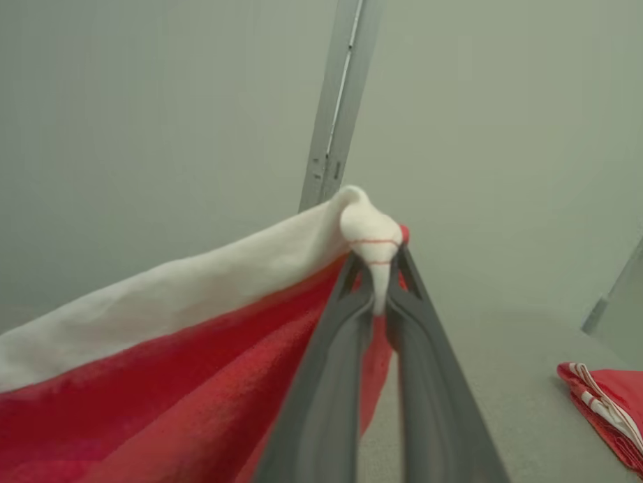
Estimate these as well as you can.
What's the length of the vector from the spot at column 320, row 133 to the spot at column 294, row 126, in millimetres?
44 millimetres
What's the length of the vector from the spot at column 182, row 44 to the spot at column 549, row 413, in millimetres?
637 millimetres
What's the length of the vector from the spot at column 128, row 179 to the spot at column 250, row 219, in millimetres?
190 millimetres
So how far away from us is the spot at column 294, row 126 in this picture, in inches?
22.1 inches
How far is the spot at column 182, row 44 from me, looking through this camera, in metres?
0.477 metres
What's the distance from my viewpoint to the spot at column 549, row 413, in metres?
0.332 metres
